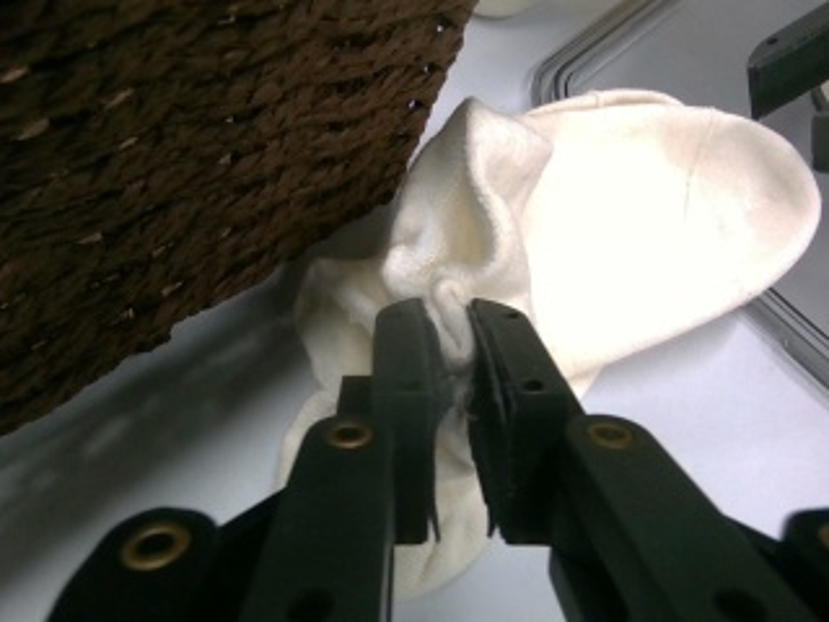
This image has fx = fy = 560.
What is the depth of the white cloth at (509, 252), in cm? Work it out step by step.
Physical size: about 14.5 cm
Edges: (295, 312), (806, 169)
Apparent size = sqrt((806 - 295)^2 + (312 - 169)^2) = 531 px
Distance from the camera = focal length * physical size / apparent size = 560 * 14.5 / 531 = 15.3 cm
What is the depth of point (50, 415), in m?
0.12
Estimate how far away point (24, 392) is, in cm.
10.6
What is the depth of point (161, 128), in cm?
8.4
